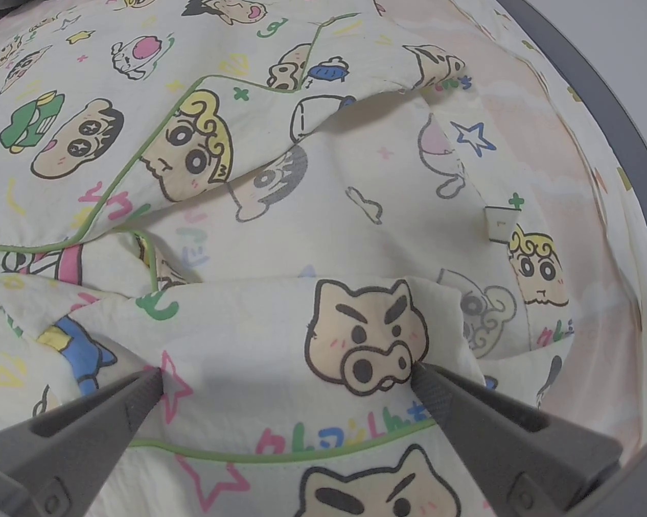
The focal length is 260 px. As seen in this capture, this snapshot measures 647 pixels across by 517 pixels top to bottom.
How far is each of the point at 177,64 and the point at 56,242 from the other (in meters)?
0.109

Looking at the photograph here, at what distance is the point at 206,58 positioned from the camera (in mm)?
112

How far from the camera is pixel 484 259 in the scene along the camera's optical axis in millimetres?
110

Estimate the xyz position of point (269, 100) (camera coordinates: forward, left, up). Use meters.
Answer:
(0.104, 0.022, 0.070)

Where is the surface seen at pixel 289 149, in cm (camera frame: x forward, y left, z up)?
(10.4, 1.3, 4.5)

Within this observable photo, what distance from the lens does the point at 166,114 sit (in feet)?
0.307

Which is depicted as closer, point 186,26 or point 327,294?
point 327,294

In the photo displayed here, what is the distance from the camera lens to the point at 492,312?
0.341 ft

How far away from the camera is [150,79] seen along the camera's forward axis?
0.332ft

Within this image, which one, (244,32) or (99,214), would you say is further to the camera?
(244,32)

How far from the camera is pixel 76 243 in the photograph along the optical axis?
70 millimetres

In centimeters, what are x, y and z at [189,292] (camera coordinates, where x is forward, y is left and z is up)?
(7.1, 3.9, -1.0)

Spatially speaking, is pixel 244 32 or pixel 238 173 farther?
pixel 244 32

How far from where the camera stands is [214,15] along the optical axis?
0.395 ft

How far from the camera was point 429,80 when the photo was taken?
11.0 centimetres

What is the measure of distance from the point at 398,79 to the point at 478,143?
0.061 metres

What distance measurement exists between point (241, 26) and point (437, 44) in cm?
15.0

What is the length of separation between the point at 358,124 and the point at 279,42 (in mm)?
83

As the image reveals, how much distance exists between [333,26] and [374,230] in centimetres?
12.2

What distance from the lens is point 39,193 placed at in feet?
0.237

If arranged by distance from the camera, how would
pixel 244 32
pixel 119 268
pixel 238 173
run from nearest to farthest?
pixel 119 268
pixel 238 173
pixel 244 32

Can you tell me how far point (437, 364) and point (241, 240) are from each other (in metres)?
0.083

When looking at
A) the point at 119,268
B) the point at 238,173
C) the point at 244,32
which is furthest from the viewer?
the point at 244,32
